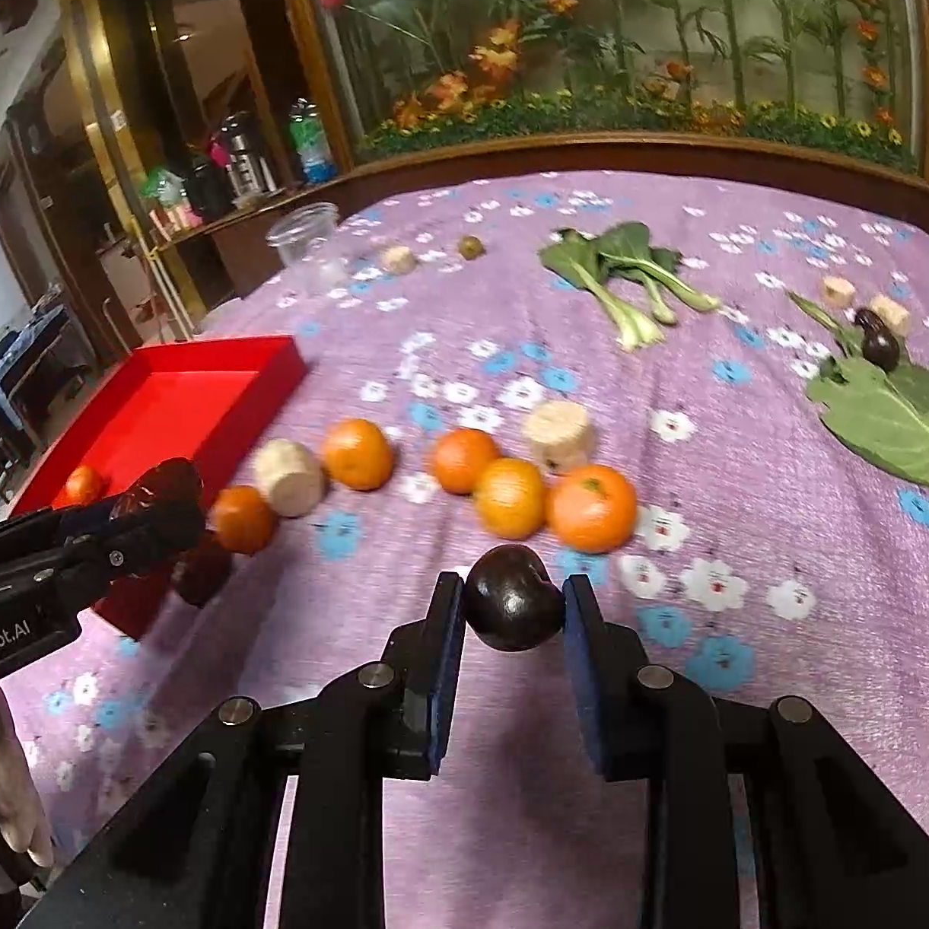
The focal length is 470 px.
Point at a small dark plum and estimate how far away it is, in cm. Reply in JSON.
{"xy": [513, 610], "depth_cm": 10.8}
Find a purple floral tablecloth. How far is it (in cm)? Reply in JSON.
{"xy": [782, 549], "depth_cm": 17.3}
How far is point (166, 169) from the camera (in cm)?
128.6
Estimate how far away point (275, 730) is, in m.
0.063
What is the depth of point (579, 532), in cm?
17.7
